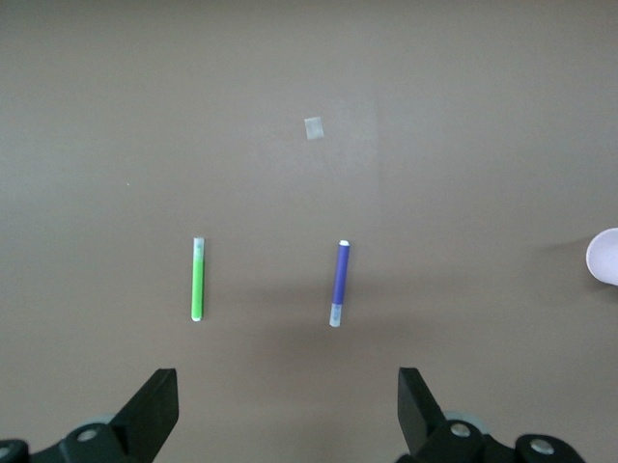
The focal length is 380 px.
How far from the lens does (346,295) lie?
0.57 metres

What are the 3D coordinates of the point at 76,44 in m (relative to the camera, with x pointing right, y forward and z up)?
(-0.361, 0.569, 0.293)

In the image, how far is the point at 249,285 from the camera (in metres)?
0.58

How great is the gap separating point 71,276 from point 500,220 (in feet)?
2.22

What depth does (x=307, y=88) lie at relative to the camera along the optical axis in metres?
0.55

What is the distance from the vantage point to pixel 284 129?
0.56 m

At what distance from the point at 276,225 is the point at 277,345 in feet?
0.62

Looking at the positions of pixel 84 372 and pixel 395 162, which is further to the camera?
pixel 84 372

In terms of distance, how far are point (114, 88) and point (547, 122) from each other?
2.110 ft

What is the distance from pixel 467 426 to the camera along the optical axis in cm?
10.4

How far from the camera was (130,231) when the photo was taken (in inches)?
23.26

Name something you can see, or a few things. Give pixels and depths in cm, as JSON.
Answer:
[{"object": "purple pen", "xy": [339, 284], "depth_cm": 56.5}, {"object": "green pen", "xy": [199, 280], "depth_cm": 58.1}]

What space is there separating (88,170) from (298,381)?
1.549 feet

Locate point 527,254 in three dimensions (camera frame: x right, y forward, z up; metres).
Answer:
(0.316, 0.544, -0.027)

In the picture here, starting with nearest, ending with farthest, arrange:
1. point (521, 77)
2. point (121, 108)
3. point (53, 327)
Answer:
point (521, 77) < point (121, 108) < point (53, 327)

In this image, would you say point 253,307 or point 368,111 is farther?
point 253,307

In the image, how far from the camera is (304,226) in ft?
1.86

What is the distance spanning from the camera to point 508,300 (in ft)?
1.81
